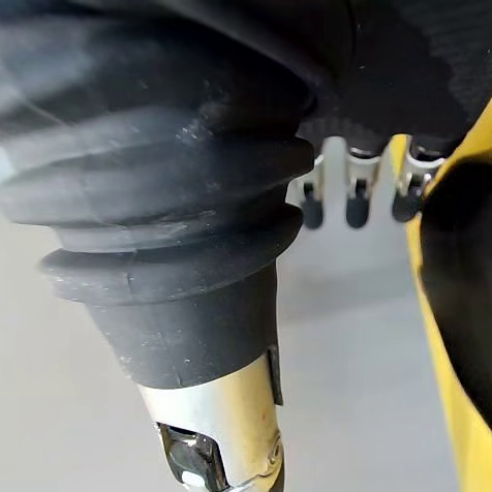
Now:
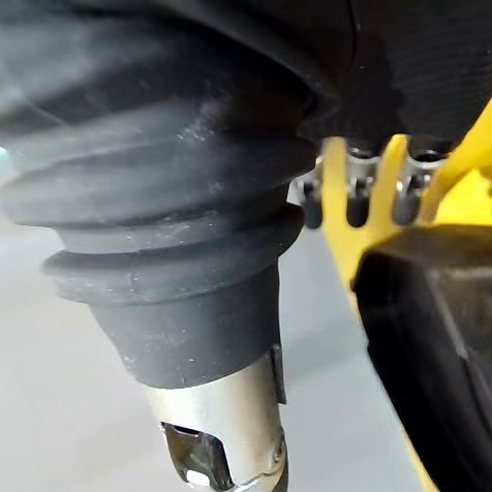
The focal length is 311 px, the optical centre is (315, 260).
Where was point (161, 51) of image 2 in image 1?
on the gripper
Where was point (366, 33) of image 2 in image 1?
on the gripper
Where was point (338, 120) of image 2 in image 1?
on the gripper
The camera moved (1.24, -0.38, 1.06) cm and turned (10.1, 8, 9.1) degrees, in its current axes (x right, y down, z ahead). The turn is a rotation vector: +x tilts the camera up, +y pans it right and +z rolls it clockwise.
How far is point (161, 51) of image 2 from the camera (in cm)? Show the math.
Match in image 1: it moves with the camera, so can't triangulate
Depth: about 3.6 cm
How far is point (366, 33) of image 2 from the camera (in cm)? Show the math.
Match in image 1: it moves with the camera, so can't triangulate
Depth: about 5.2 cm
